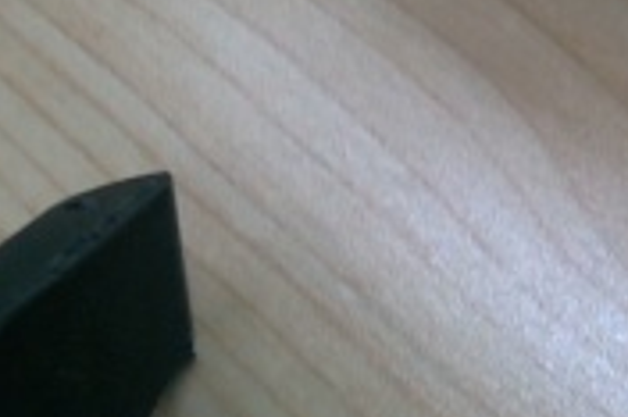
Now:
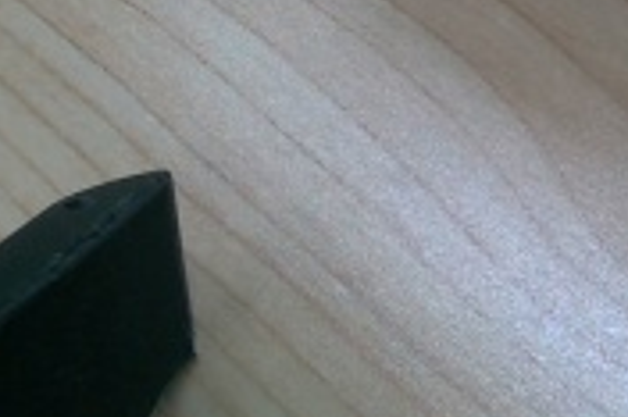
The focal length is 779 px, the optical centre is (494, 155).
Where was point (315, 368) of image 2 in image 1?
[322, 373]
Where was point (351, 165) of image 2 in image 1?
[359, 169]
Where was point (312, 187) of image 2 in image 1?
[319, 190]
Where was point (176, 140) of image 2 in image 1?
[183, 142]
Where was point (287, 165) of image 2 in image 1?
[294, 169]
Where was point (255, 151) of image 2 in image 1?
[262, 154]
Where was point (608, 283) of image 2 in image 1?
[616, 289]
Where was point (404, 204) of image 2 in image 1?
[412, 209]
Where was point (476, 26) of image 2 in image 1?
[484, 30]
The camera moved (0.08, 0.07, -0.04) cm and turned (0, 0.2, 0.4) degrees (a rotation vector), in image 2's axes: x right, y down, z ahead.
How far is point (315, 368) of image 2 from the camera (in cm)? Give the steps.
In image 1: (322, 373)
Lens distortion: small
Without the rotation = (322, 373) rotated by (0, -0.2, -0.4) degrees = (321, 374)
Parallax in x = 321 - 315 = 6 px, too small to triangulate
Depth ~ 9.9 cm
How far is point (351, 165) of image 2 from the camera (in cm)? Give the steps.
In image 1: (359, 169)
Lens distortion: small
Without the rotation = (359, 169) rotated by (0, -0.2, -0.4) degrees = (356, 170)
Parallax in x = 356 - 351 = 5 px, too small to triangulate
Depth ~ 11.1 cm
